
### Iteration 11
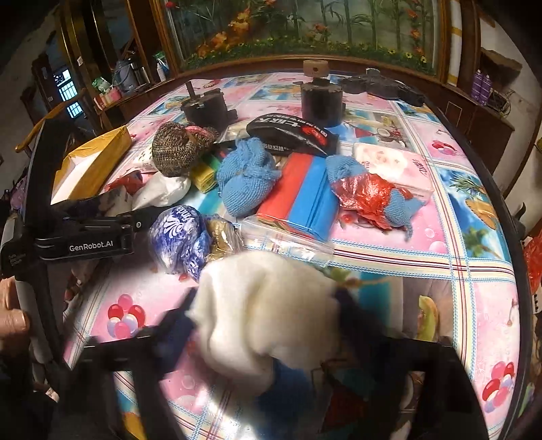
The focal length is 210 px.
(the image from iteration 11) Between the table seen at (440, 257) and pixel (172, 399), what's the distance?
About 222 mm.
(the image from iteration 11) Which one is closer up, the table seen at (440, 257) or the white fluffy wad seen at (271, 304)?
The white fluffy wad.

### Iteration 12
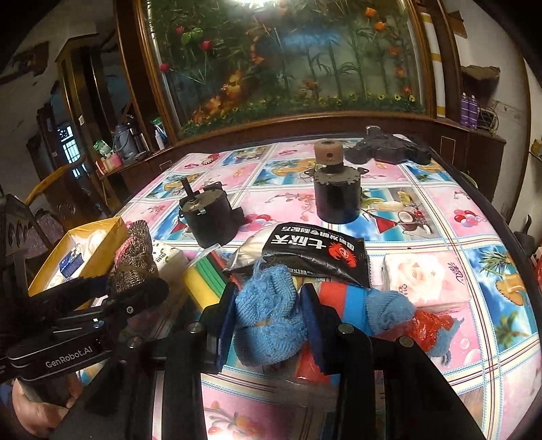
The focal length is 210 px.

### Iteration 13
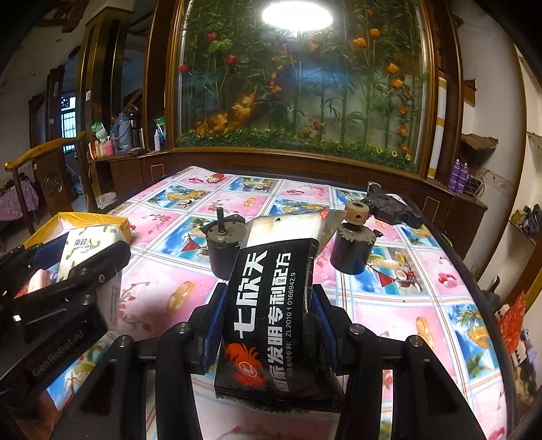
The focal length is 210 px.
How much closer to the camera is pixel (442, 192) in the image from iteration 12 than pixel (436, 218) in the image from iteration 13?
848 mm.
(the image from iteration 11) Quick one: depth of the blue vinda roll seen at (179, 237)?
About 132 mm.
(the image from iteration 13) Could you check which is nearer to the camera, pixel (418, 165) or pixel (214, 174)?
Pixel (214, 174).
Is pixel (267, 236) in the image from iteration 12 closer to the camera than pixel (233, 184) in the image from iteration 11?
No.
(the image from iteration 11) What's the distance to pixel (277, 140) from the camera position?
About 194 mm.
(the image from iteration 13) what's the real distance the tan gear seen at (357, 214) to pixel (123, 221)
About 361 mm.
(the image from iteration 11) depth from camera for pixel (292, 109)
About 300 mm.
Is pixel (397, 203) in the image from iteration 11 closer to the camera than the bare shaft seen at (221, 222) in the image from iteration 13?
Yes.
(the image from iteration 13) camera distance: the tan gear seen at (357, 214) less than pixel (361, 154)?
Yes.
